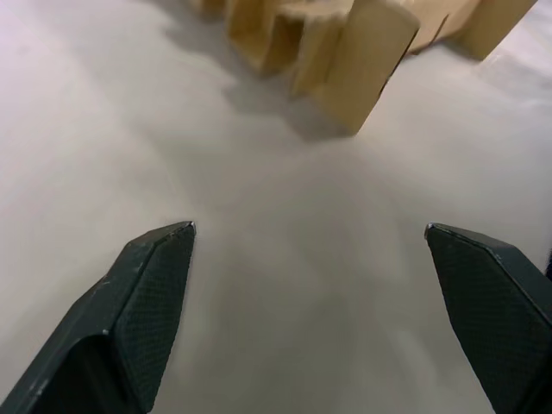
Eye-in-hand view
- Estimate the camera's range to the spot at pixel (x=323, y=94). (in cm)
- 14.6 centimeters
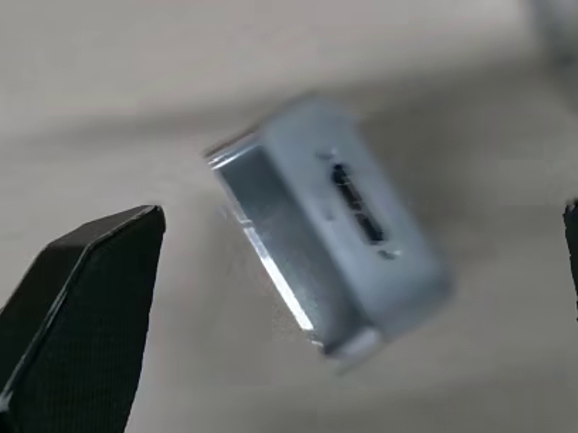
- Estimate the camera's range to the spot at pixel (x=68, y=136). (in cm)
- 12.8 centimeters
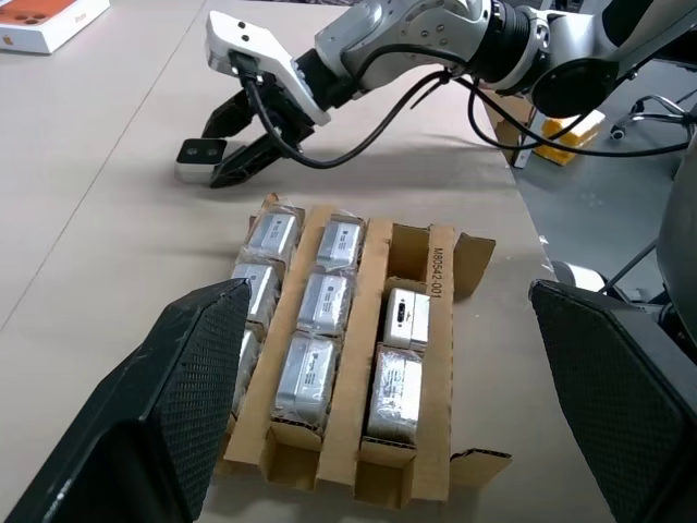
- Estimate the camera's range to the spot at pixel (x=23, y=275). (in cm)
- 30.2 centimeters
